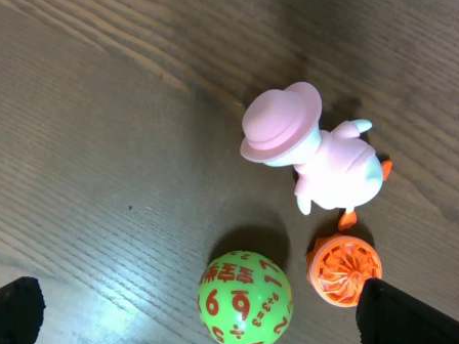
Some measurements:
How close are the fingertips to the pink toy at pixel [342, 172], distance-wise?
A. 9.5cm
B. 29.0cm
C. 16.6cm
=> C
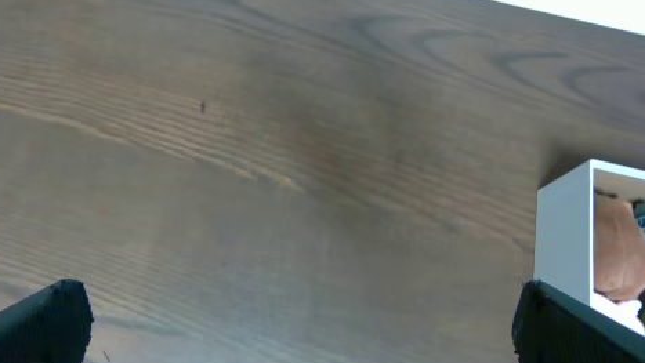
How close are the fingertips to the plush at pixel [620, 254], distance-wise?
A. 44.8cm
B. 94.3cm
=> A
